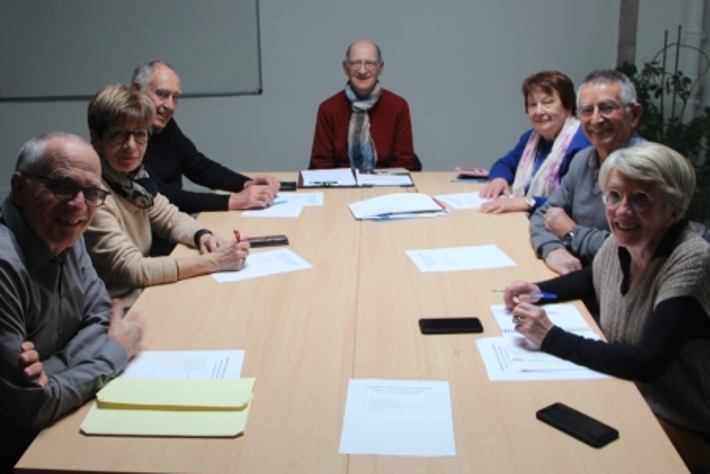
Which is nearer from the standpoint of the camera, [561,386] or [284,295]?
[561,386]

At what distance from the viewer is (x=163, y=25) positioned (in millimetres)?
5337

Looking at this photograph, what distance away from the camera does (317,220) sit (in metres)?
3.06

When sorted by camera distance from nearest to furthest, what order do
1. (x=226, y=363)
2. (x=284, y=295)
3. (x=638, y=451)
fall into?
(x=638, y=451)
(x=226, y=363)
(x=284, y=295)

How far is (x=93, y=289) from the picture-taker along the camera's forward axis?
1.99 meters

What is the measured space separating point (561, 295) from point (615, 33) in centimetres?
363

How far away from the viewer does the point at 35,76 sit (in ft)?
17.9

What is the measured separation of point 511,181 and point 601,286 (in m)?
1.58

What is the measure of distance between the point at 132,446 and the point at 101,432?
3.5 inches

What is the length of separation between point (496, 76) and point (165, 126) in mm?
2727

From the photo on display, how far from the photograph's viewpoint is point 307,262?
2540 millimetres

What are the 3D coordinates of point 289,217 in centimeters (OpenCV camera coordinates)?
(-27, -8, 311)

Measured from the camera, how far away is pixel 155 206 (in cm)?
285

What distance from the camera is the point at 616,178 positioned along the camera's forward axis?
1.85 meters

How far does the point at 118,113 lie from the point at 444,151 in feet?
11.4

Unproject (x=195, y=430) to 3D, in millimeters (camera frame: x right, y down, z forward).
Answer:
(-322, 390, 1532)

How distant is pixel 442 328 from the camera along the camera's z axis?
1.98 meters

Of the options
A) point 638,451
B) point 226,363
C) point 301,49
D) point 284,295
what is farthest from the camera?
point 301,49

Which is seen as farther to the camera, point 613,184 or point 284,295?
point 284,295

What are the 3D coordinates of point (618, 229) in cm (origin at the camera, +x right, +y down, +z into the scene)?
(62, -2, 185)

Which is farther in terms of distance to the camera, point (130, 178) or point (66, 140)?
point (130, 178)

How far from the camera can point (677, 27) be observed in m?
5.21

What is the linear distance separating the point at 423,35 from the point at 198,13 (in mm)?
1559
